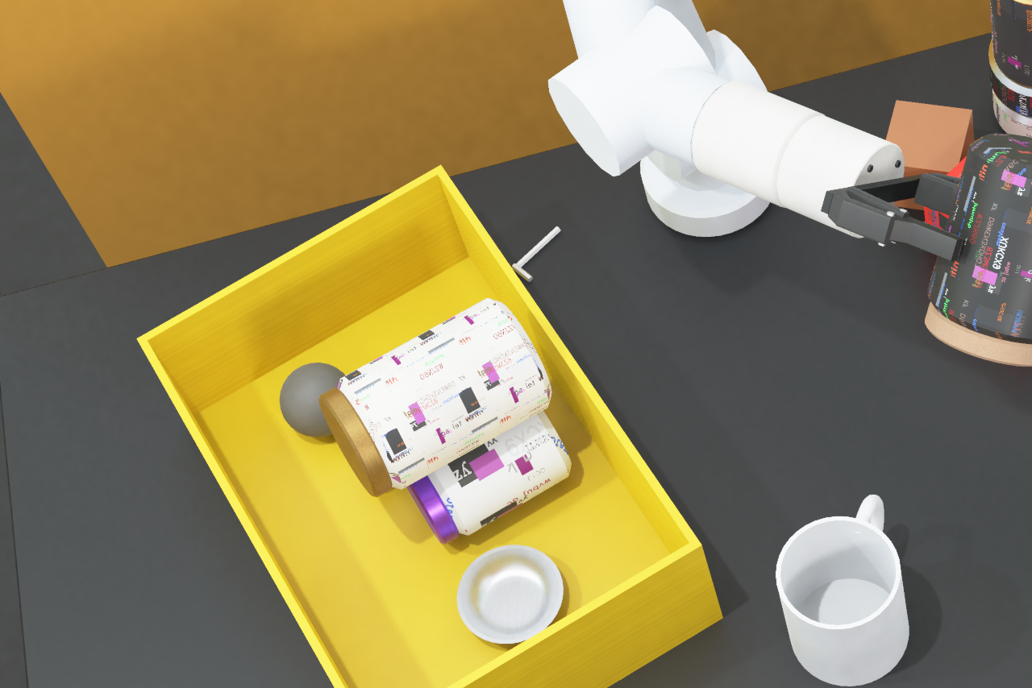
**Identify whichever of the ball at (305, 397) and pixel (781, 187) lies farther from the camera.**
The ball at (305, 397).

**How far is pixel (721, 223) from me, looking through this camera?**
6.6 ft.

**Which is farther from the spot the photo was taken from, pixel (5, 430) or pixel (158, 248)?**
Pixel (158, 248).

**What is the direct line distance between pixel (781, 187) and the jar at (492, 478)?**
1.2 ft.

**does pixel (1021, 370) exceed 9 ft in distance from the camera
Return a boolean.**
False

**Could you tell me how far apart the mug at (844, 590) and the ball at (305, 397) really are?**
1.4 ft.

